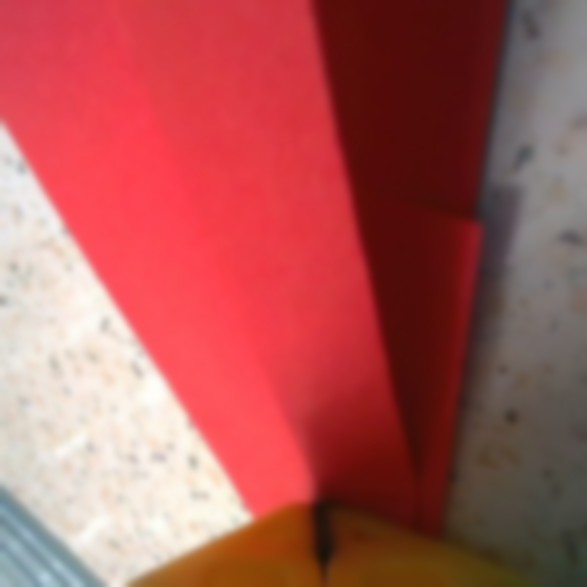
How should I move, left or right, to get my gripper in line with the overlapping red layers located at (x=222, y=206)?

Left.

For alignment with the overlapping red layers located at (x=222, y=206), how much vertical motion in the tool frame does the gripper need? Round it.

6 cm up.

